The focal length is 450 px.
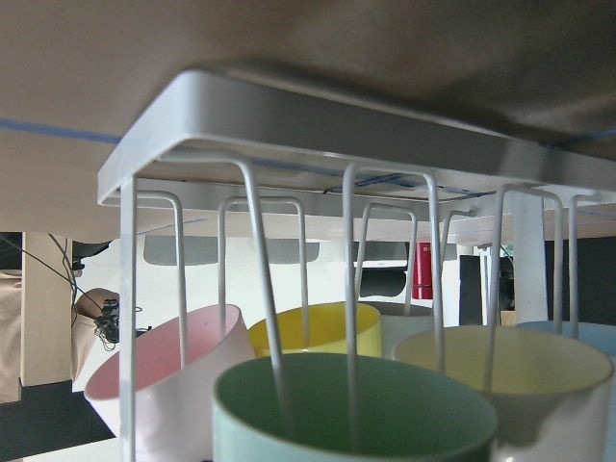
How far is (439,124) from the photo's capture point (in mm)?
135

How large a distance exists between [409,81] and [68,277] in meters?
1.113

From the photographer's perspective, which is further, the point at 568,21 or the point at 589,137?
the point at 589,137

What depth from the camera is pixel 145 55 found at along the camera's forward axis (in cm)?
9.1

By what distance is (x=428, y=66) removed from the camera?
9.9cm

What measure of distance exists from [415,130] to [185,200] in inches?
5.21

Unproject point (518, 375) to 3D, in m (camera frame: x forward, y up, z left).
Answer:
(0.176, -0.056, -0.083)

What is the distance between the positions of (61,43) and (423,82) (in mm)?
78

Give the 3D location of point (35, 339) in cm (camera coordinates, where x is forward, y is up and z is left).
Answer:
(100.9, -23.9, 61.8)

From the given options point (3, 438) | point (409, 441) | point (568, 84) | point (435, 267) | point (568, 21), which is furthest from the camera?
point (3, 438)

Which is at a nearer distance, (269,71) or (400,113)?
(269,71)

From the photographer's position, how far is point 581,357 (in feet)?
0.537

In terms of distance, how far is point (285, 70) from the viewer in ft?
0.327

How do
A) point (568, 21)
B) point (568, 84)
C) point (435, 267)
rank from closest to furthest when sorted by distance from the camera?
point (568, 21) → point (568, 84) → point (435, 267)

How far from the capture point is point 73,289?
3.518ft

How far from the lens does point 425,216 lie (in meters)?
0.312

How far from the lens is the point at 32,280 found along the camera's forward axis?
3.338 feet

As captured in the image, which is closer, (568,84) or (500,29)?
(500,29)

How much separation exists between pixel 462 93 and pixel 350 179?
0.141 feet

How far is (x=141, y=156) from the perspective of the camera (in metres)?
0.121

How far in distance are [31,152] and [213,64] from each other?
0.105m

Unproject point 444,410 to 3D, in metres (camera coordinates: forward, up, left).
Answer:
(0.137, -0.054, -0.042)
